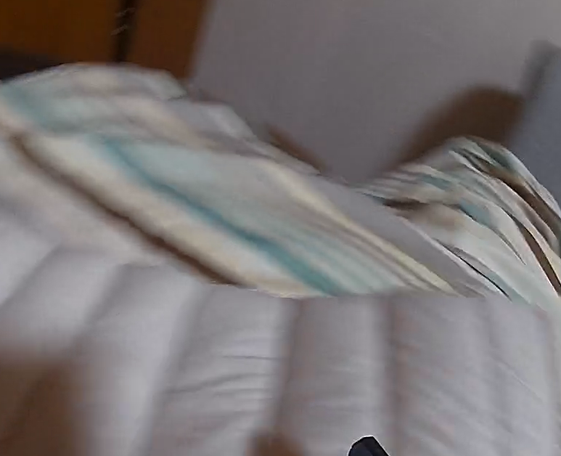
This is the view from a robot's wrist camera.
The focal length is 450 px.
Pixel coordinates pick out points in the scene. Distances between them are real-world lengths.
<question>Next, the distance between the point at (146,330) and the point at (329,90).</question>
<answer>Roughly 122 centimeters.</answer>
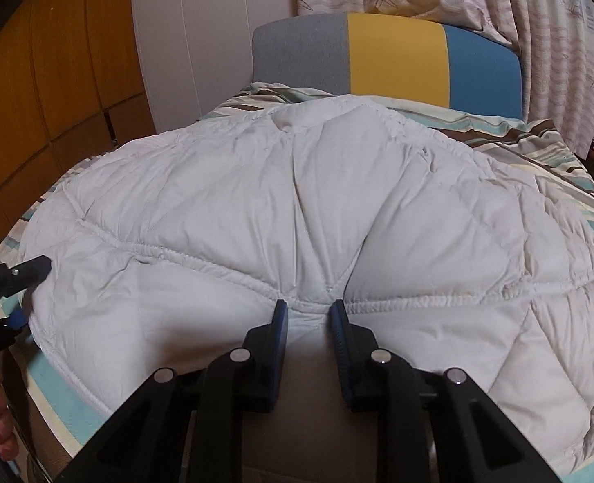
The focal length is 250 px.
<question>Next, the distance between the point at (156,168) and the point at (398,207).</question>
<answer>Roughly 16 centimeters.</answer>
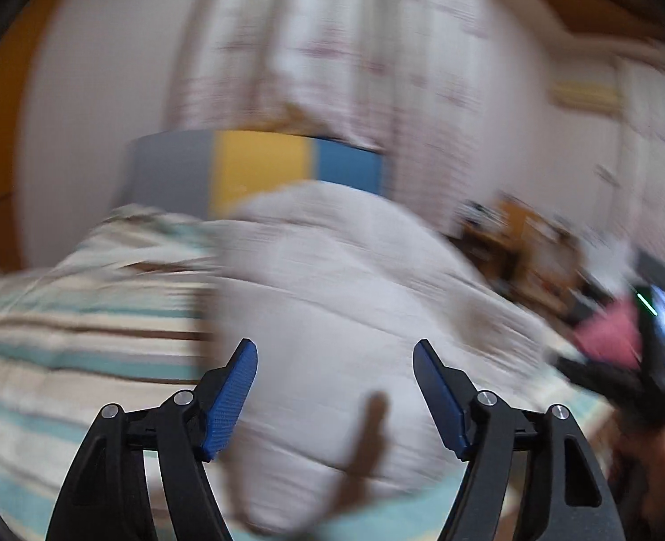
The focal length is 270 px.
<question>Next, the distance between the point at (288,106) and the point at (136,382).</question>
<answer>Roughly 118 centimeters.</answer>
